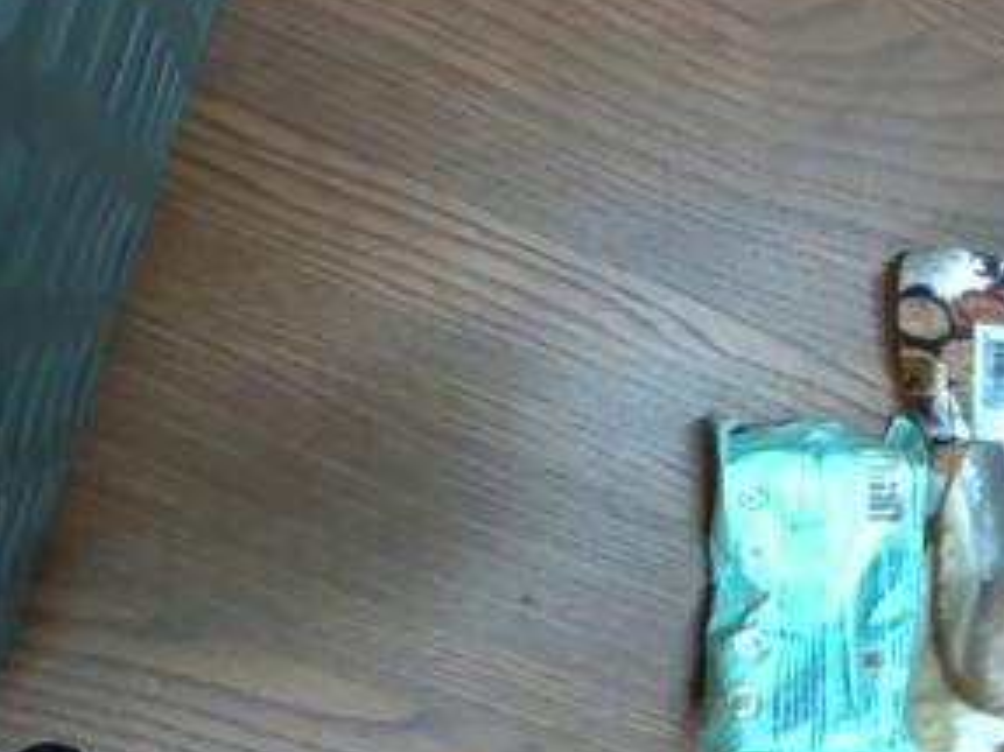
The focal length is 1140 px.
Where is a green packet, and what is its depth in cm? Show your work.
Pixel: (823, 487)
Endpoints: (716, 595), (922, 604)
Size in pixels = √((922 - 716)² + (604 - 595)²) = 206 px
Physical size ≈ 7.0 cm
Depth = focal length × physical size / size in pixels = 1140 × 7.0 / 206 = 38.7 cm
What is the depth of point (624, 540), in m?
0.39
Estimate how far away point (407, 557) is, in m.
0.38
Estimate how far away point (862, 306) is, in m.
0.41
